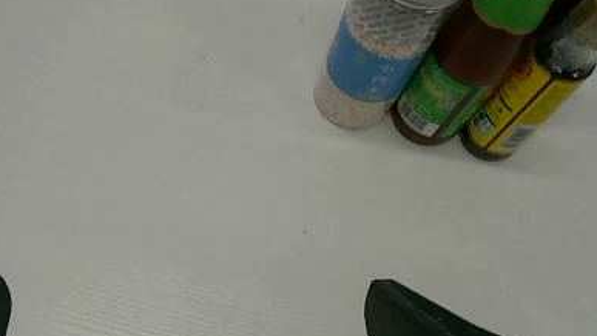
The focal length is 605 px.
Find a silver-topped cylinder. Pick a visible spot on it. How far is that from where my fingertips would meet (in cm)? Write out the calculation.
Where the fingertips would meet: pixel (186, 291), depth: about 14.9 cm
Silver-topped cylinder: pixel (389, 25), depth: about 33.5 cm
Ahead = object depth - fingertip depth = 33.5 - 14.9 = 18.6 cm
Right of the fingertips: about 10.6 cm
Down from the fingertips: about -12.7 cm
Distance = sqrt(ahead^2 + right^2 + down^2) = sqrt(18.6^2 + 10.6^2 + (-12.7)^2) = 24.9 cm
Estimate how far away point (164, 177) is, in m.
0.417
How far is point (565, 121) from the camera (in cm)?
45.2
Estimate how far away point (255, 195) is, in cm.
41.7
